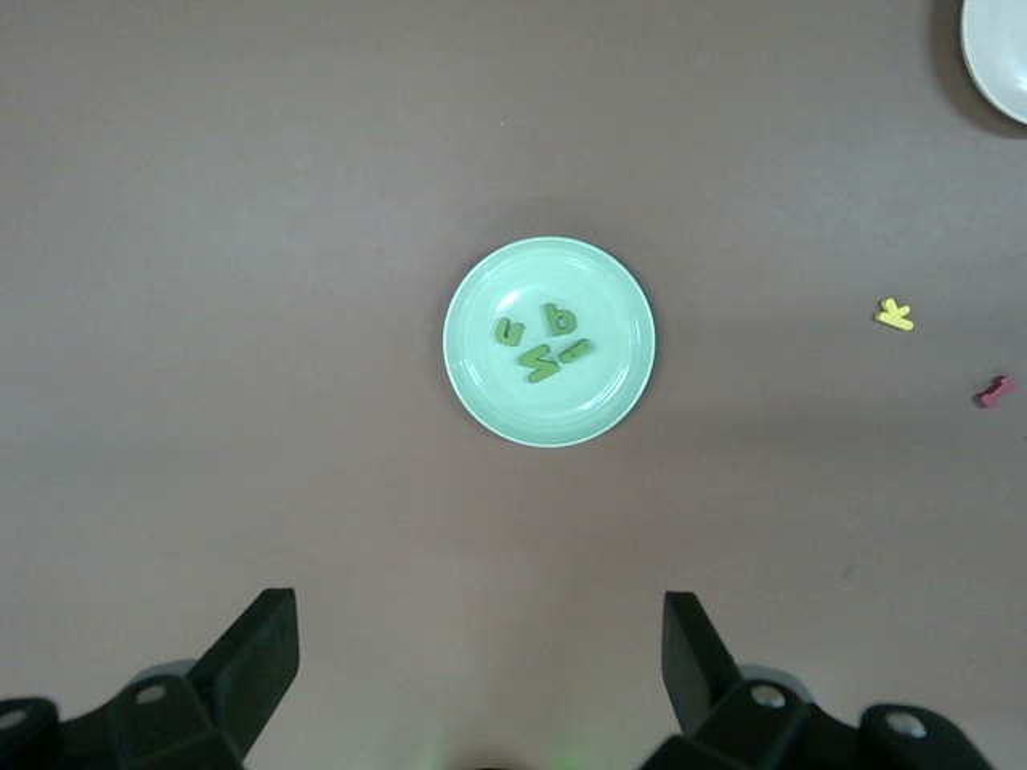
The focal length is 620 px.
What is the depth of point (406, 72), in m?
0.572
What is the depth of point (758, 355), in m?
0.606
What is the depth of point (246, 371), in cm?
63.4
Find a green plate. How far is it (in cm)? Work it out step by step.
Location: (551, 332)
Endpoints: (443, 342), (653, 342)
Span in the image = 653 - 443 = 210 px
Real span ≈ 19.9 cm
Depth = focal length * real span / span in the image = 620 * 19.9 / 210 = 58.8 cm
